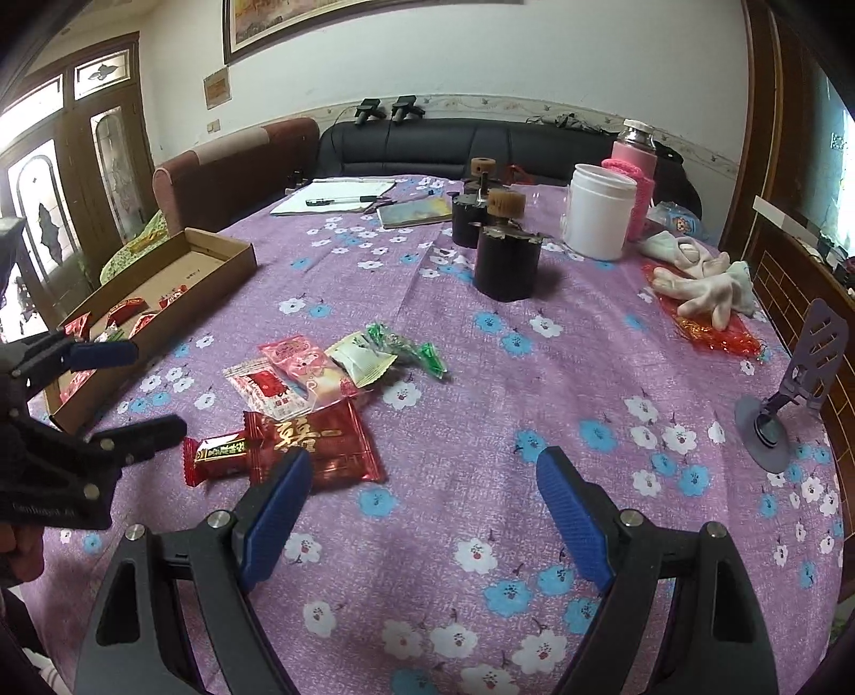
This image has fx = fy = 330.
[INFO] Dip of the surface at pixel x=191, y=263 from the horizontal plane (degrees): 4
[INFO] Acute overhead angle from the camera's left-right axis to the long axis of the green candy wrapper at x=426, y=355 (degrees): 37
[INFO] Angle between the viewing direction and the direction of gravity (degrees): 47
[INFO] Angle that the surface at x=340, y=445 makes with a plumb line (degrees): 63
